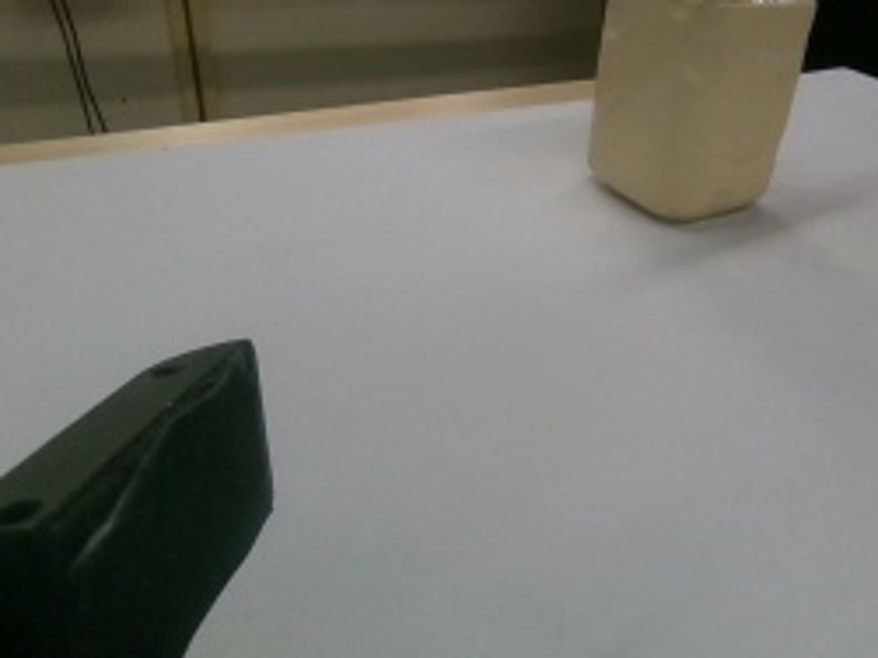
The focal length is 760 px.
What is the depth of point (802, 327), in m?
0.319
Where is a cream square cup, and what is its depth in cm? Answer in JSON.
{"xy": [701, 54], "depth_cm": 33.7}
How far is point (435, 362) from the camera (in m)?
0.273
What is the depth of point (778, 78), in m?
0.363
